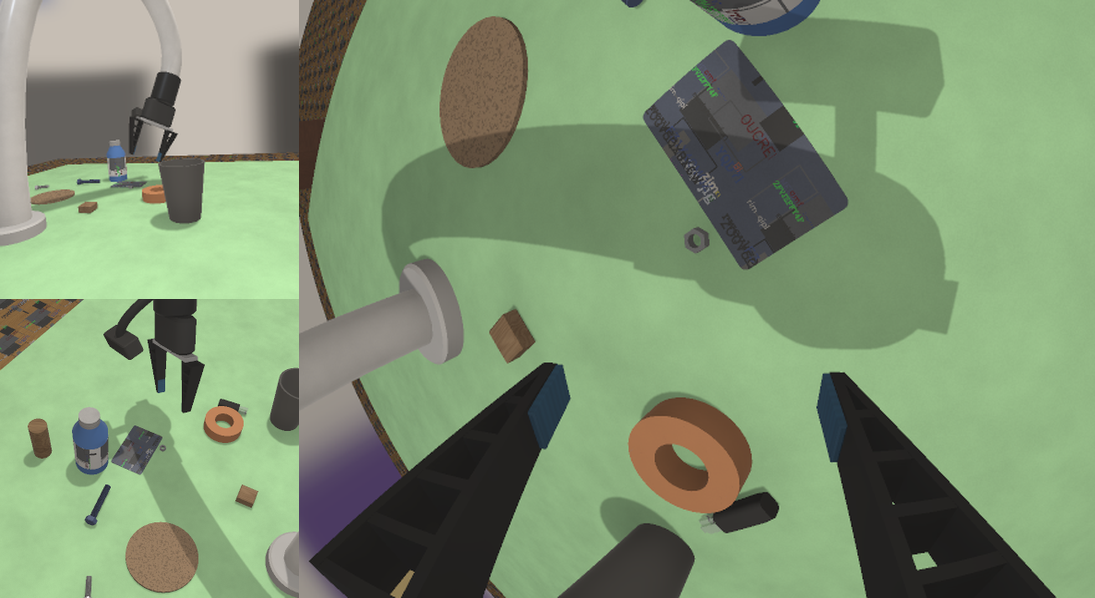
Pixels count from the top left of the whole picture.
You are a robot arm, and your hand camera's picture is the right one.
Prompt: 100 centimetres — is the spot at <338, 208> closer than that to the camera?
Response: Yes.

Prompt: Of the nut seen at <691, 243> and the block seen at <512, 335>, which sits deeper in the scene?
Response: The block.

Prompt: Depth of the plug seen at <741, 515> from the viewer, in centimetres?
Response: 20 centimetres.

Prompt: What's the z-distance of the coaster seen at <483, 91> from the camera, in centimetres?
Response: 21 centimetres.

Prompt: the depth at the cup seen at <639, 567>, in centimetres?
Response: 22 centimetres.

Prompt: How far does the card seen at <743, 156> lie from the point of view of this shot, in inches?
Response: 6 inches.

